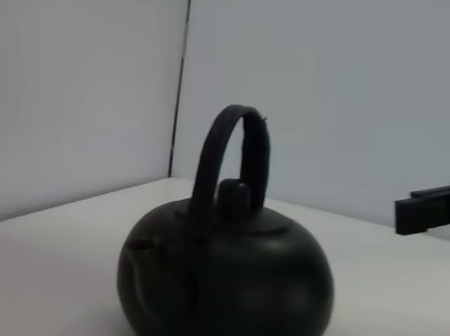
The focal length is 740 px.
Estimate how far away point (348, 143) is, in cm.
87.0
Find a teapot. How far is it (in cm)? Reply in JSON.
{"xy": [226, 294], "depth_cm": 41.5}
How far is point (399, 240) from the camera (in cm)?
78.7
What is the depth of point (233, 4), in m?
0.931
